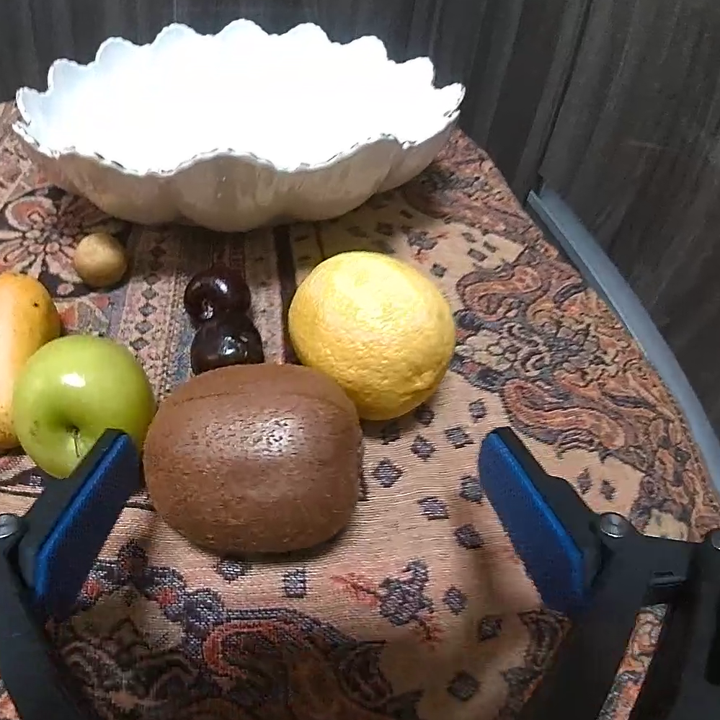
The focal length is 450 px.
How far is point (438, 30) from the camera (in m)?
0.631
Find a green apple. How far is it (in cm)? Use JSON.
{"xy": [78, 389], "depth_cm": 11.3}
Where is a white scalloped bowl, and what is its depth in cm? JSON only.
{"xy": [242, 129], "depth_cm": 31.8}
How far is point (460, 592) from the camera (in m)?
0.113
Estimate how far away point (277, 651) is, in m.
0.100
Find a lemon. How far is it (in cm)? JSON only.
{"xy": [370, 321], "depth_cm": 13.1}
